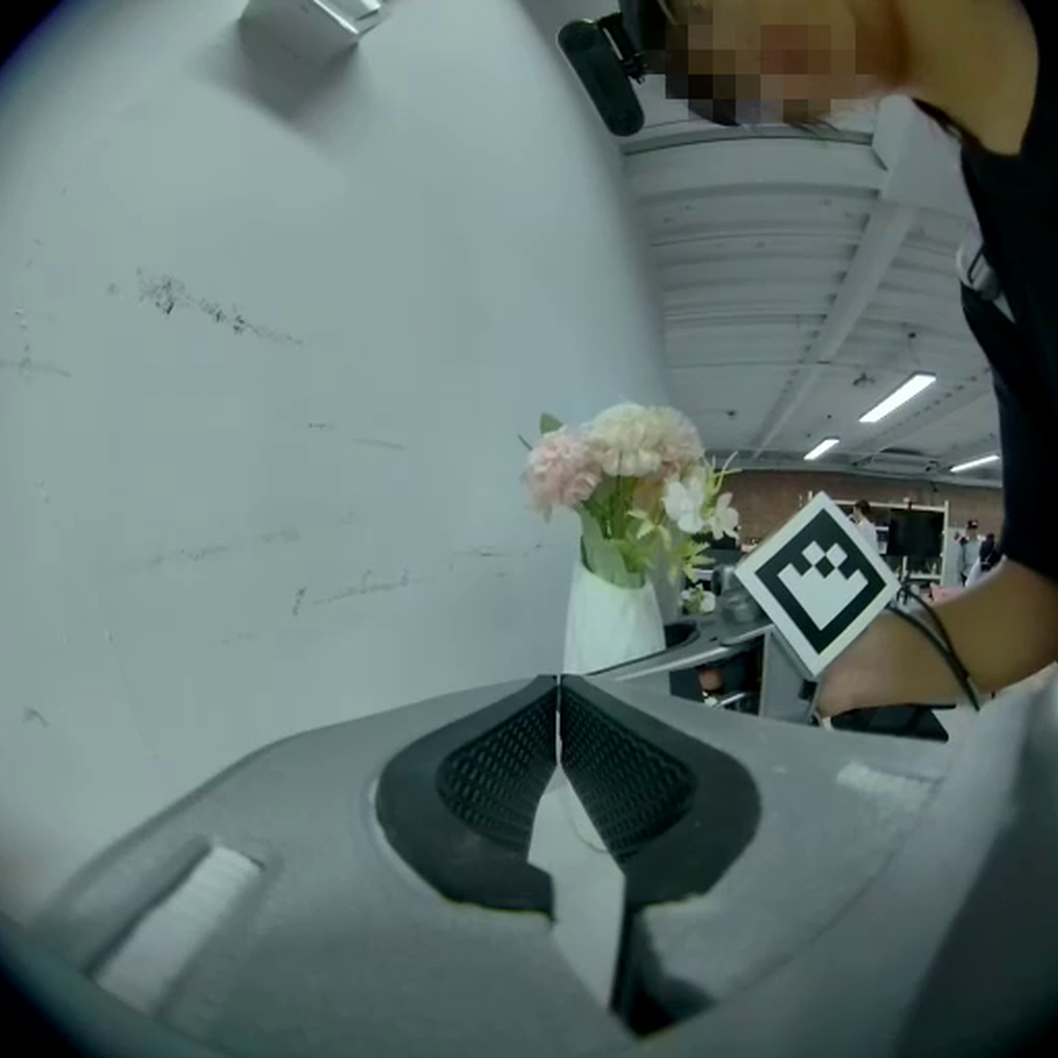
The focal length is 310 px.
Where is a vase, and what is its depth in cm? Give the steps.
Position in the image: (616, 627)
Opposite edges: (569, 616), (660, 616)
Apparent span = 660 - 569 = 91 px
Physical span ~ 5.9 cm
Depth = focal length * physical span / apparent span = 310 * 5.9 / 91 = 20.1 cm
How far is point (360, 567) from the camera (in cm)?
18.3
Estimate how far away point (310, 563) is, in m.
0.152
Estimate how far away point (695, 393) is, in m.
3.055
